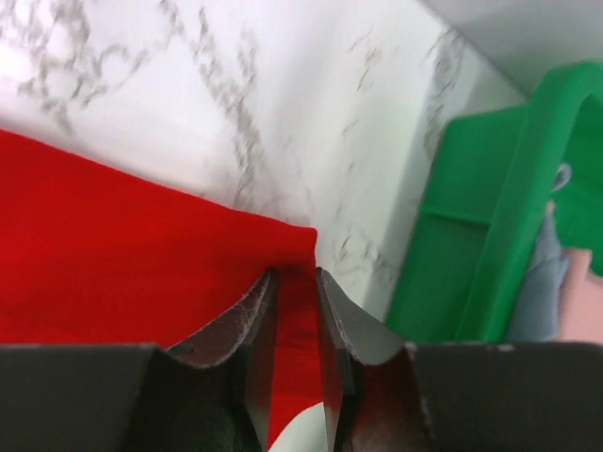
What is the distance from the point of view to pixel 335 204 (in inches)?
6.34

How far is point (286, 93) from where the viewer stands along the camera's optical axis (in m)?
0.141

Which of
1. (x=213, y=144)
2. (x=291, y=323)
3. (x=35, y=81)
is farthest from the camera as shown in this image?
(x=291, y=323)

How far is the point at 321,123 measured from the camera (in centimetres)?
15.0

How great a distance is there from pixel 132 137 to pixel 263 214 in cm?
5.4

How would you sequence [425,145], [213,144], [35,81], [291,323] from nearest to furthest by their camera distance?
1. [35,81]
2. [213,144]
3. [291,323]
4. [425,145]

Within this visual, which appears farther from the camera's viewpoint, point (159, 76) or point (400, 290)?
point (400, 290)

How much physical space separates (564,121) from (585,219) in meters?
0.170

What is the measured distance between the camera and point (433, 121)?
177 mm

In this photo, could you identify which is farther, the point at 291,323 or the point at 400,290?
the point at 400,290

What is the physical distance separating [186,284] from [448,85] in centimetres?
15.0

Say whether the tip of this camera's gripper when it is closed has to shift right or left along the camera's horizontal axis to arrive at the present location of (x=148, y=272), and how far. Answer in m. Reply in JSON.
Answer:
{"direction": "left", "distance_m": 0.051}

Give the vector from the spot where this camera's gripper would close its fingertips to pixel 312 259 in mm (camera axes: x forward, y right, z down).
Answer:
(3, 7, -7)

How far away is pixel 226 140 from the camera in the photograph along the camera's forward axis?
0.442 ft

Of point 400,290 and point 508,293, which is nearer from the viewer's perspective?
point 508,293

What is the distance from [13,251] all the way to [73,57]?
0.201ft

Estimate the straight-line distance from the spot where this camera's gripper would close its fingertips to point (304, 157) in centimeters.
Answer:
4.9

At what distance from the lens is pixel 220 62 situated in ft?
0.421

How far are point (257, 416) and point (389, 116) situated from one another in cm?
13.1

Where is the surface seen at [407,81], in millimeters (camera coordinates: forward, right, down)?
(165, 48, -65)

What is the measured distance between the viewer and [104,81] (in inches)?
4.50

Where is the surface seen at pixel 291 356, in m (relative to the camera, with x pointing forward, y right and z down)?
(0.159, -0.004, 0.056)

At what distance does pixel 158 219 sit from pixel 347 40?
0.334ft

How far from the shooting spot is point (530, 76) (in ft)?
0.600

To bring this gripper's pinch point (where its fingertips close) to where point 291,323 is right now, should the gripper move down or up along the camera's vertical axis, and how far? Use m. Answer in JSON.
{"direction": "down", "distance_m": 0.020}

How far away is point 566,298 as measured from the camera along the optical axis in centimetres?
12.6

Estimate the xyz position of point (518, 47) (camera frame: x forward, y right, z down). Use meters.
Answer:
(0.166, 0.100, -0.082)
